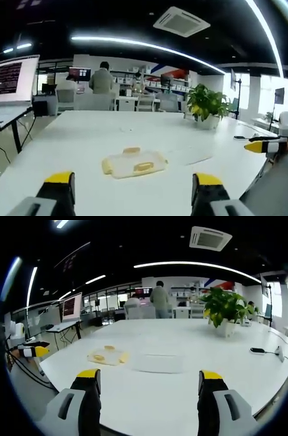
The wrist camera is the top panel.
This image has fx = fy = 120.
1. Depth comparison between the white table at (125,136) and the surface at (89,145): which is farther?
white table at (125,136)
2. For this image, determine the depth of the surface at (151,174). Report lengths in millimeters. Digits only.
307
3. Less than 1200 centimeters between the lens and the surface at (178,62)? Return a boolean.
True
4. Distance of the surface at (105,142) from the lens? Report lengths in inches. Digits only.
19.2
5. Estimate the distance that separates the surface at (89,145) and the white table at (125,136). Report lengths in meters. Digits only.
0.191
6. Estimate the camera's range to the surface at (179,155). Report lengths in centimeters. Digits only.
42.8
